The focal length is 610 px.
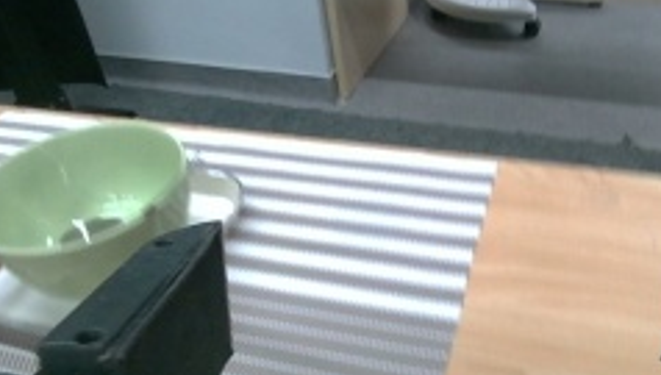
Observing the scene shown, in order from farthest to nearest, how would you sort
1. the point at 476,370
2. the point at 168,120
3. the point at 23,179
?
the point at 168,120 → the point at 23,179 → the point at 476,370

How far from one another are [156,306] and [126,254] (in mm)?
273

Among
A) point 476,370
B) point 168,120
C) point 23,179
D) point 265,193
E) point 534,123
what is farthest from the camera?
point 168,120

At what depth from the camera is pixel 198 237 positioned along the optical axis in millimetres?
88

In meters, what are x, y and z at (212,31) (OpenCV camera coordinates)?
(-0.323, -0.432, 1.749)

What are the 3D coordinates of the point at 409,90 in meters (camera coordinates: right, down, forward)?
(0.225, -0.271, 1.687)

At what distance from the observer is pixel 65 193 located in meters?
0.406

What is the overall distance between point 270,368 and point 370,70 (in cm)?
155.8

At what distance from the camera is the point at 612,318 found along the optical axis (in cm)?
30.7

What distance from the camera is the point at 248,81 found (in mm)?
1783

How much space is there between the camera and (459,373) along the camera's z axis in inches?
11.62

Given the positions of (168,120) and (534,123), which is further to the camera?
(168,120)

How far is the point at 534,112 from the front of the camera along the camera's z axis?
1.518 m

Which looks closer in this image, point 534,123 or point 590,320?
point 590,320

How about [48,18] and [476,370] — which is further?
[48,18]

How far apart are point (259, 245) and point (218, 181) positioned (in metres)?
0.067

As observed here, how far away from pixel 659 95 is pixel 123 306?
171.8cm

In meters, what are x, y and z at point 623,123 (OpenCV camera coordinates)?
(0.727, -0.160, 1.434)

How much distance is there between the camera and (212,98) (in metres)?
1.788

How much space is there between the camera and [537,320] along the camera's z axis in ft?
1.029

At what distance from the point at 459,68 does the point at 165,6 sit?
85.0 centimetres

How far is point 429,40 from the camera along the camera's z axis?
6.308 ft
